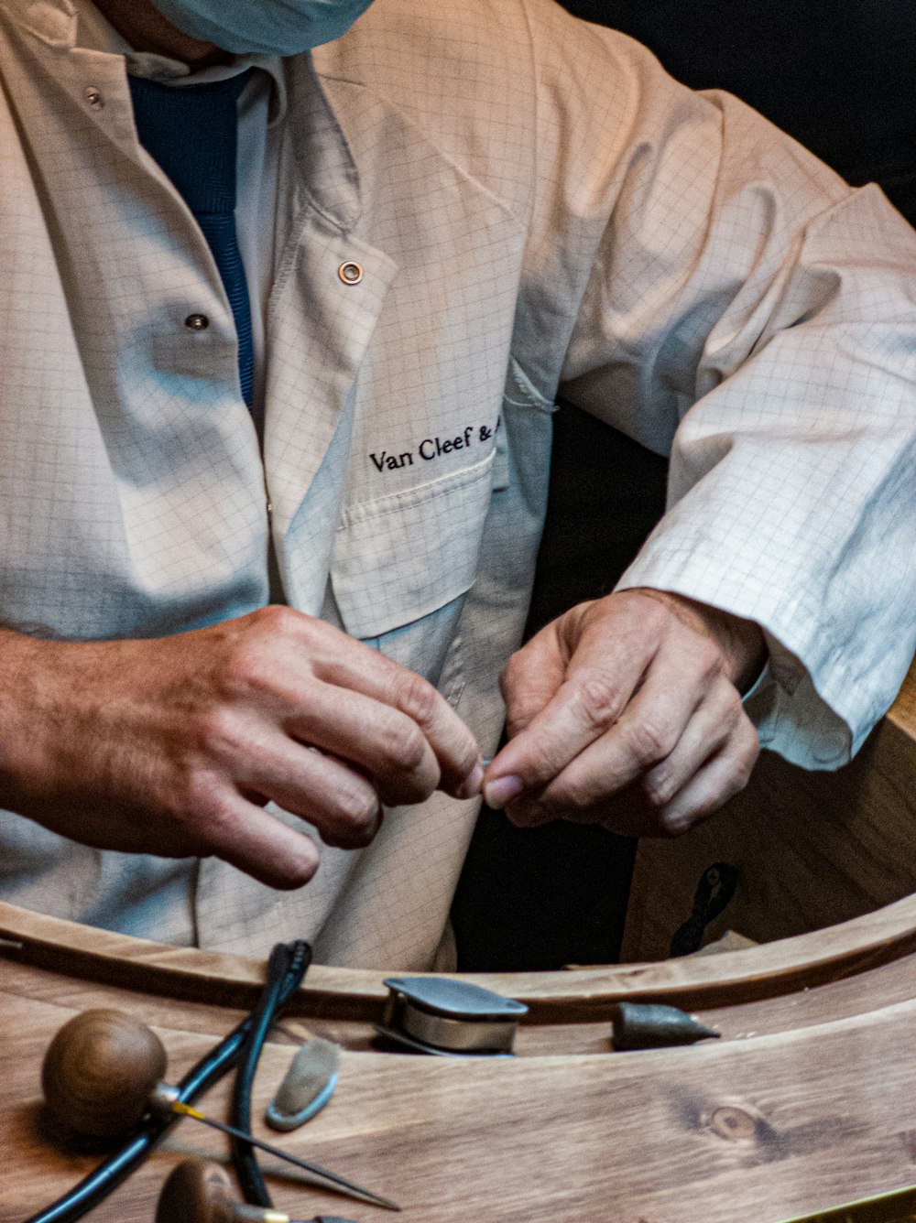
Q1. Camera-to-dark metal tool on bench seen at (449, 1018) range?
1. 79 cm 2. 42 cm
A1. 1

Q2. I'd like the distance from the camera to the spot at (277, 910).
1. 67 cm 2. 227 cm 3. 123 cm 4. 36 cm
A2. 3

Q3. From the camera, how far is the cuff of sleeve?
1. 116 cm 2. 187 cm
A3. 1

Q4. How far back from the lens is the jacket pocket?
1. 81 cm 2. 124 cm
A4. 2

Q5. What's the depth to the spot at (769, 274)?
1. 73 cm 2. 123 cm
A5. 2

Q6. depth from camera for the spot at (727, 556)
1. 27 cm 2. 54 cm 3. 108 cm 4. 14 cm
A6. 3

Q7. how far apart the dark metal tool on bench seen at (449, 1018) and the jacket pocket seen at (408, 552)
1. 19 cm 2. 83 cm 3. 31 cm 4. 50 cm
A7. 4

